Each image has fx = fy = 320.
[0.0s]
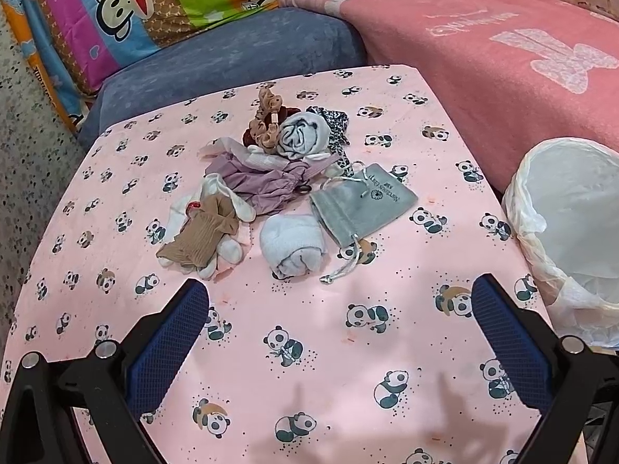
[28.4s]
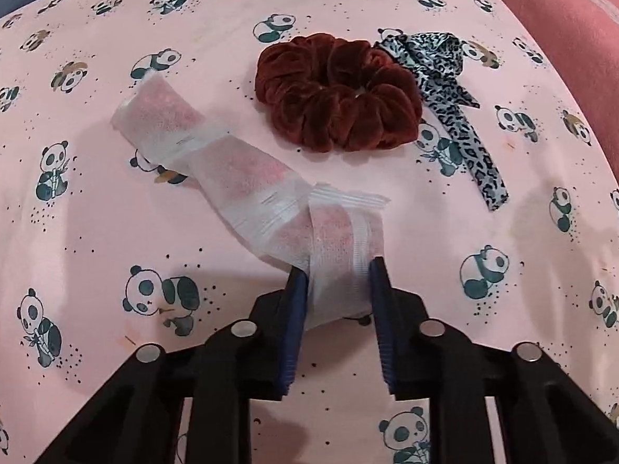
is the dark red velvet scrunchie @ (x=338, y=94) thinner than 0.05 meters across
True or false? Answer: false
